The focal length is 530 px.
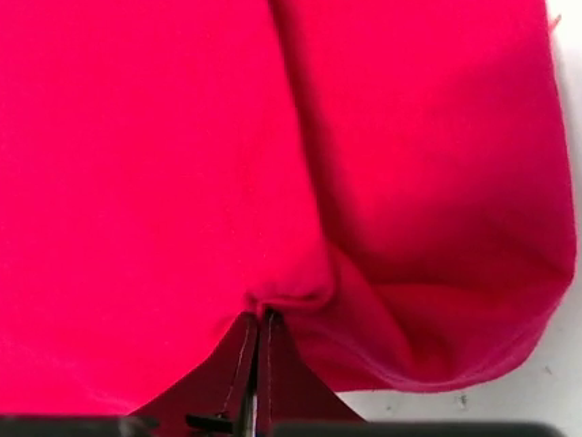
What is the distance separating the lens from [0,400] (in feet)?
0.646

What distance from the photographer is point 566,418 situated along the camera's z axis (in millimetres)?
149

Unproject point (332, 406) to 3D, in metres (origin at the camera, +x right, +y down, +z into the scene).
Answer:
(0.007, 0.029, 0.081)

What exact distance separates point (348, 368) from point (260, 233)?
0.048 meters

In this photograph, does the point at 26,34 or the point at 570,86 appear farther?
the point at 26,34

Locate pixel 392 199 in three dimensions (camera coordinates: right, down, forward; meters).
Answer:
(0.026, -0.005, 0.139)

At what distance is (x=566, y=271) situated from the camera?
13.2 centimetres

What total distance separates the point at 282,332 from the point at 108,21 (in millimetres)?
93

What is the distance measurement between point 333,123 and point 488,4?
0.043m

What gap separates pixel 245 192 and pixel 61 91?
0.200ft

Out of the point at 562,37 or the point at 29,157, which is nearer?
the point at 562,37

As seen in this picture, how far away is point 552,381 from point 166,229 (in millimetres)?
119

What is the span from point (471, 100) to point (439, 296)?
5.0 cm

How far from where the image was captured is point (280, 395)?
0.281 feet

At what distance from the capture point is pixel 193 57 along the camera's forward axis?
0.141 m

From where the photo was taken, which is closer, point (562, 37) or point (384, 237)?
point (562, 37)

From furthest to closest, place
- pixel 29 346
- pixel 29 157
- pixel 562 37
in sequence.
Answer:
pixel 29 346 > pixel 29 157 > pixel 562 37

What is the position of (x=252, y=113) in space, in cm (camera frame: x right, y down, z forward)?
(-1.0, -2.7, 14.0)

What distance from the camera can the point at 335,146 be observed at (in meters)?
0.139

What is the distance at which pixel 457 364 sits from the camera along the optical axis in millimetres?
139

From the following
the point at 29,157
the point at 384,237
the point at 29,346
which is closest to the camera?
the point at 384,237

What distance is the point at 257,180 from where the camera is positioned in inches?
5.69

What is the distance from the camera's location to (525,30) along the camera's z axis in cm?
12.2
